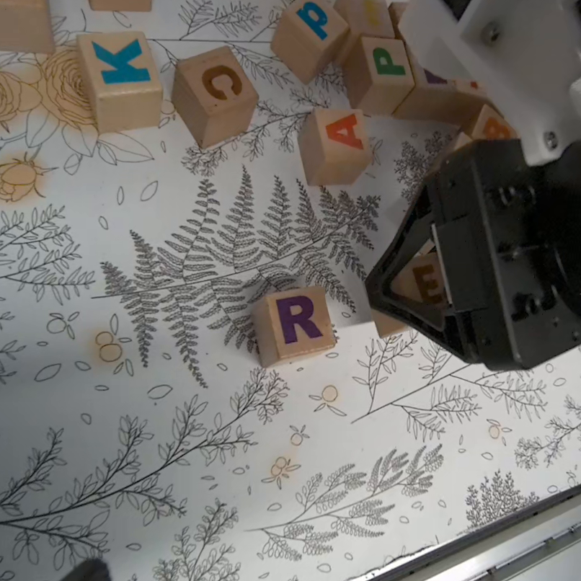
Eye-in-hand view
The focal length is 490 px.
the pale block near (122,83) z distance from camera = 0.22 metres
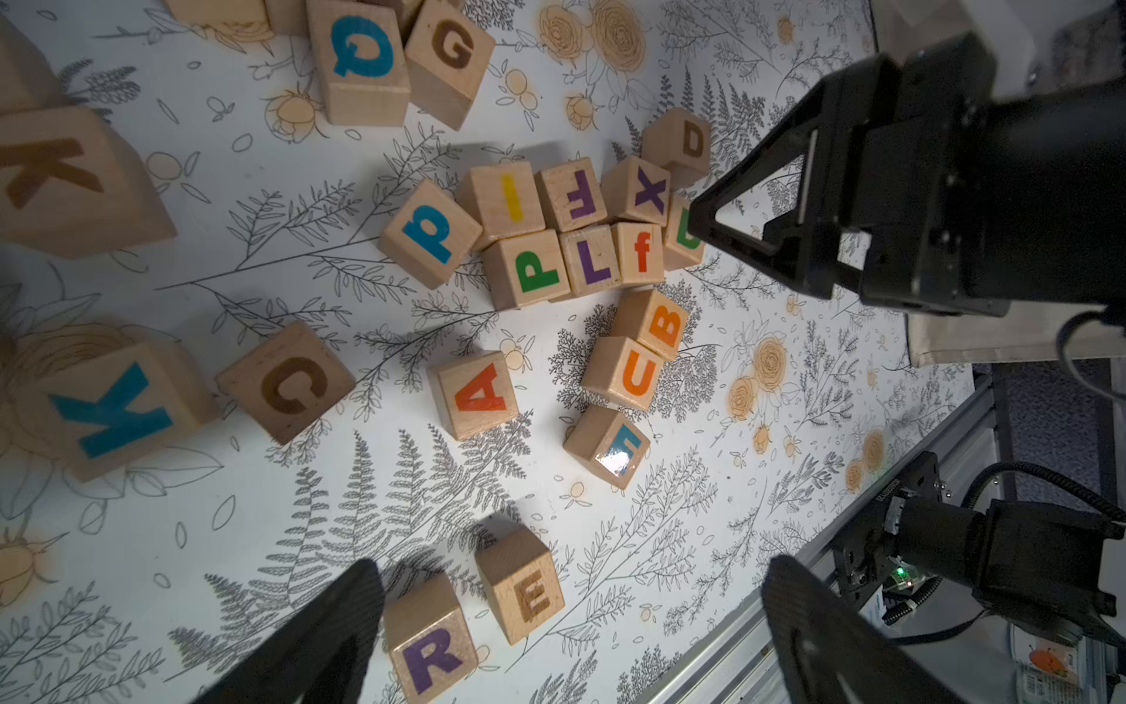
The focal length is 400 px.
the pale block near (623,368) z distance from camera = 0.21 metres
